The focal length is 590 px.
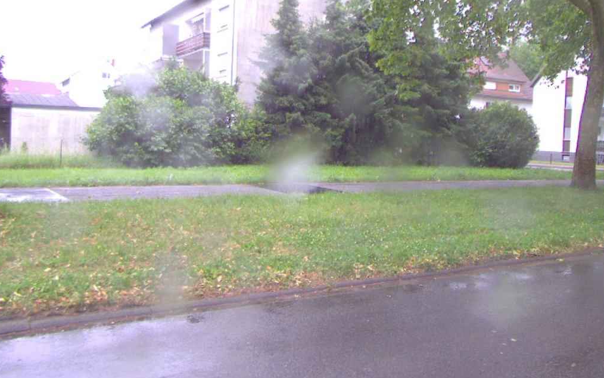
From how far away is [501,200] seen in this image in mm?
12512

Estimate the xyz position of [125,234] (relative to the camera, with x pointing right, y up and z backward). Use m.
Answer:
(-2.22, -0.54, -7.30)

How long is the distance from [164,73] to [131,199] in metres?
17.0

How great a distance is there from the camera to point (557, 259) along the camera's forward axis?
8.74 meters

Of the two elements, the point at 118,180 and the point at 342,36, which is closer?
the point at 118,180

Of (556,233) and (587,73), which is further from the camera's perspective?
(587,73)

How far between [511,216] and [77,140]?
71.9 feet

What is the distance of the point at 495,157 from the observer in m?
35.8

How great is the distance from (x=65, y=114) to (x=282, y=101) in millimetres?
10609

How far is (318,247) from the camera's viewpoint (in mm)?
7227

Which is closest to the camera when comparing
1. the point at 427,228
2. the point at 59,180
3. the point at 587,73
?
the point at 427,228

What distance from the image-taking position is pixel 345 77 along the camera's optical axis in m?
30.4

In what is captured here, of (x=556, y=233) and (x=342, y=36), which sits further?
(x=342, y=36)

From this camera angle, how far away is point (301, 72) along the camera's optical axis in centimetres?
2995

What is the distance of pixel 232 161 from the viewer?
23081 mm

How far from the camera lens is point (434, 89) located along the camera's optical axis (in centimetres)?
3468

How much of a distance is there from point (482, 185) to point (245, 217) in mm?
8746

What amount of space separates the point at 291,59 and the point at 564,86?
36.8 meters

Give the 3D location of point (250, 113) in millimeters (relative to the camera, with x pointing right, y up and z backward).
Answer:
(-2636, 3670, -29437)

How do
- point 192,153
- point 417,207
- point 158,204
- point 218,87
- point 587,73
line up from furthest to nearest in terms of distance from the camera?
point 218,87 > point 192,153 > point 587,73 > point 417,207 > point 158,204

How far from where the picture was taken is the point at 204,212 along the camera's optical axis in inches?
367

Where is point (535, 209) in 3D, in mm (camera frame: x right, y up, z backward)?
(4519, -373, -11752)

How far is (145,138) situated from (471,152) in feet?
67.1
